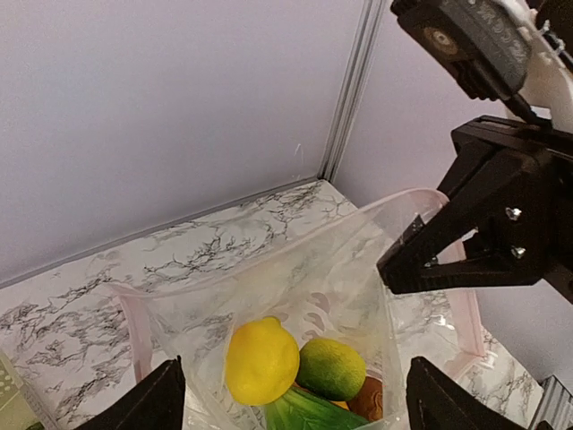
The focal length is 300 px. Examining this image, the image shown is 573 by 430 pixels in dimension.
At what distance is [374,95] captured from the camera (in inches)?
23.52

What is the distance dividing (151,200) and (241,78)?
26.8cm

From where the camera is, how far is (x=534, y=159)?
9.0 cm

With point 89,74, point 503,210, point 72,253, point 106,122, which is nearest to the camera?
point 503,210

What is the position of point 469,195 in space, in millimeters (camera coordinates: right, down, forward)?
(73, -10, 109)

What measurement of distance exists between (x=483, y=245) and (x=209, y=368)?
0.356m

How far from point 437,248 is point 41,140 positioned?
48.0cm

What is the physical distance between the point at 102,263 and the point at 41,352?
18.8 centimetres

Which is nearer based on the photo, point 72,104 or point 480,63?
point 480,63

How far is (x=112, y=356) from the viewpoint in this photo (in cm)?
34.1

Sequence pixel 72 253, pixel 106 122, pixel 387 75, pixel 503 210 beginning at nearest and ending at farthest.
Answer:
1. pixel 503 210
2. pixel 106 122
3. pixel 72 253
4. pixel 387 75

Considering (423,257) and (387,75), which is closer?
(423,257)

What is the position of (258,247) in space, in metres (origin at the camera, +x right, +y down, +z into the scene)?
(-0.061, 0.048, 0.544)

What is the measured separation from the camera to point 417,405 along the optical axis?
0.081 meters

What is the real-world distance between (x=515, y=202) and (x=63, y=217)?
565 millimetres

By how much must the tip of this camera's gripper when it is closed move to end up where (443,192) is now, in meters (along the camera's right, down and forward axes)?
(0.067, -0.066, 0.031)

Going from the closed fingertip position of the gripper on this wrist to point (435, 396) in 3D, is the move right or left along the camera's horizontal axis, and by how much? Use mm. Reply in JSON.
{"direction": "right", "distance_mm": 40}

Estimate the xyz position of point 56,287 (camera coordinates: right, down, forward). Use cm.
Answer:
(-39.2, 11.0, 39.0)

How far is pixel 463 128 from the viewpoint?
14.4 cm

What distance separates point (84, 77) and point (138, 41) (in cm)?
8.9

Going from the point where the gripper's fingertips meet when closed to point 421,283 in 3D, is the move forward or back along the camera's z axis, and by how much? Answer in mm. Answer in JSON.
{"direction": "forward", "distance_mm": 33}

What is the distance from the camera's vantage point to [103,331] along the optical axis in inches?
14.30

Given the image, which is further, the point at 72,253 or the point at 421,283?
the point at 72,253

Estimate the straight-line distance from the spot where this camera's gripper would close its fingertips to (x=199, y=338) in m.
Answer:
0.340

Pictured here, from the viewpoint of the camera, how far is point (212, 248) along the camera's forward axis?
521 mm

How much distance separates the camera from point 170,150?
1.563ft

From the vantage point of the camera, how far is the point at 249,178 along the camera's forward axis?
63.2cm
